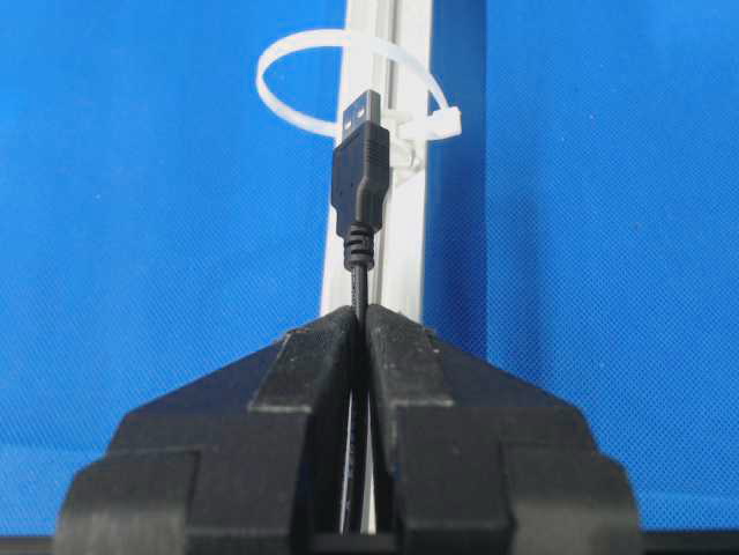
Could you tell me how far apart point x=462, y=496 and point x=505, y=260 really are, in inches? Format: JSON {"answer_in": 7.1}
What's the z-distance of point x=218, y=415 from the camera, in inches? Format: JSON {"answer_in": 3.7}
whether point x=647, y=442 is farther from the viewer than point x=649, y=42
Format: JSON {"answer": false}
